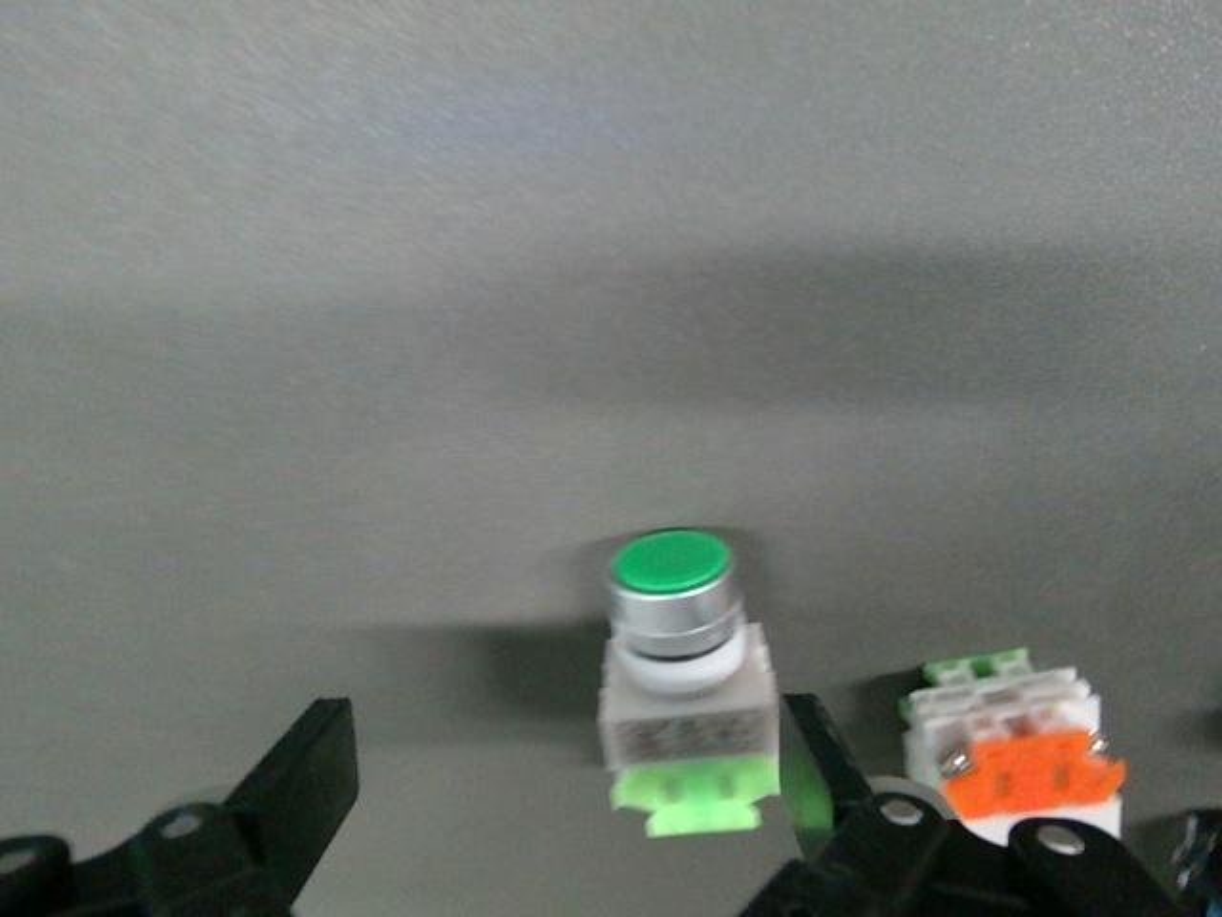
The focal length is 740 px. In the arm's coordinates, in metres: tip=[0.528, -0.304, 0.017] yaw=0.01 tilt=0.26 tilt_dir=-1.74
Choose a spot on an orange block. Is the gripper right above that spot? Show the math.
Orange block: at (1037, 772)
Where the gripper would land: (579, 687)
Error right in the image ≈ 0.098 m
Error up in the image ≈ 0.001 m
Image right, in the arm's axes = (cos(yaw), sin(yaw)) = (cos(0.01), sin(0.01)) = (1.000, 0.010)
Image up, in the arm's axes = (-sin(yaw), cos(yaw)) = (-0.010, 1.000)
Move = error right × image right + error up × image up = 0.098 × (1.000, 0.010) + 0.001 × (-0.010, 1.000) = (0.098, 0.002) m
Target = tip + move = (0.528, -0.304) + (0.098, 0.002) = (0.626, -0.302) m
Length of the move = √(0.098² + 0.002²) = 0.098 m
Lined up (within 0.02 m)? 0.098 ≥ 0.02, so no
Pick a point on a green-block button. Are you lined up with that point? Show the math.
Green-block button: at (673, 562)
Where the gripper would land: (579, 687)
Error right in the image ≈ 0.022 m
Error up in the image ≈ 0.042 m
Image right, in the arm's axes = (cos(yaw), sin(yaw)) = (cos(0.01), sin(0.01)) = (1.000, 0.010)
Image up, in the arm's axes = (-sin(yaw), cos(yaw)) = (-0.010, 1.000)
Move = error right × image right + error up × image up = 0.022 × (1.000, 0.010) + 0.042 × (-0.010, 1.000) = (0.022, 0.042) m
Target = tip + move = (0.528, -0.304) + (0.022, 0.042) = (0.550, -0.262) m
Length of the move = √(0.022² + 0.042²) = 0.047 m
Lined up (within 0.02 m)? 0.047 ≥ 0.02, so no
